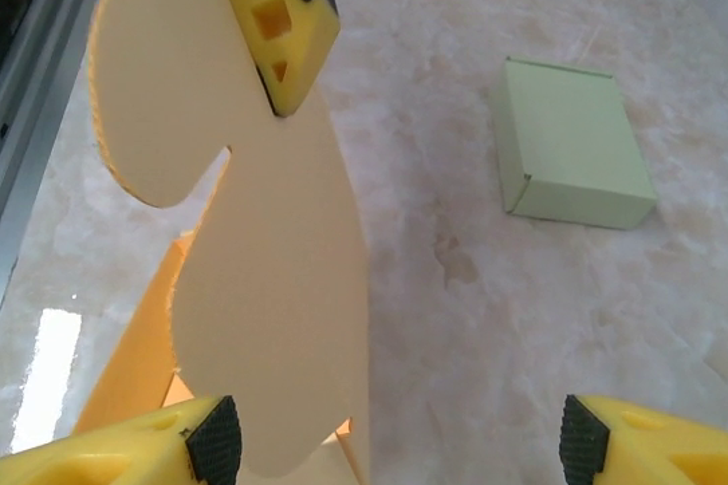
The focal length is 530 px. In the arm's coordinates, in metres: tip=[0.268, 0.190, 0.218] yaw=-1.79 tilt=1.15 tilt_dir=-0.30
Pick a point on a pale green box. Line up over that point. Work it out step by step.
Pale green box: at (570, 164)
Spot straight below the gripper: below the picture
Gap right in the picture ~ 0.160 m
Gap up in the picture ~ 0.254 m
Picture right, in the arm's axes = (cos(yaw), sin(yaw)) = (cos(-1.79), sin(-1.79)) = (-0.217, -0.976)
Picture up, in the arm's axes = (-sin(yaw), cos(yaw)) = (0.976, -0.217)
Move = gap right * picture right + gap up * picture up = 0.160 * (-0.217, -0.976) + 0.254 * (0.976, -0.217) = (0.213, -0.211) m
New position = tip + move = (0.268, 0.190) + (0.213, -0.211) = (0.481, -0.021) m
Distance to move = sqrt(0.213**2 + (-0.211)**2) = 0.300 m
Lined up to begin with (within 0.02 m)? 0.300 >= 0.02, so no
